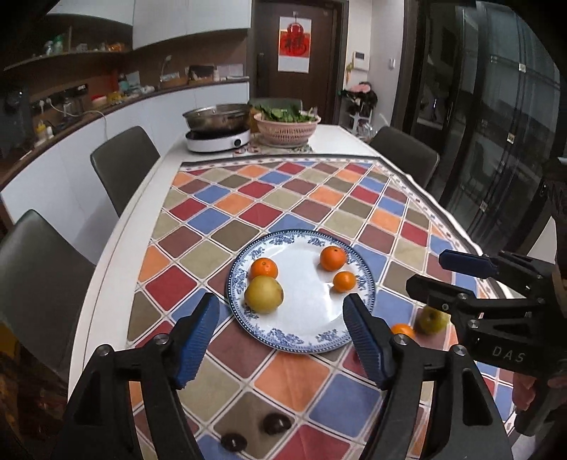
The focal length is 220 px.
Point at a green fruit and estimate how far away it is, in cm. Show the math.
Location: (264, 293)
Edges: (250, 308), (277, 281)
Size in the image = sqrt((277 - 250)^2 + (308 - 281)^2) = 38 px
Real size: about 4.8 cm
Depth = focal length * real size / size in the image = 220 * 4.8 / 38 = 27.8 cm
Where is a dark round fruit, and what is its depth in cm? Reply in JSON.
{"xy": [276, 424], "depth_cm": 16.3}
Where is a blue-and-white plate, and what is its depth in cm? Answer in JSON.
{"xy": [308, 323], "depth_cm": 27.3}
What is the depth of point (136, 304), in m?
0.275
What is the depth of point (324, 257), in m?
0.331
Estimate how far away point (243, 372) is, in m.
0.224
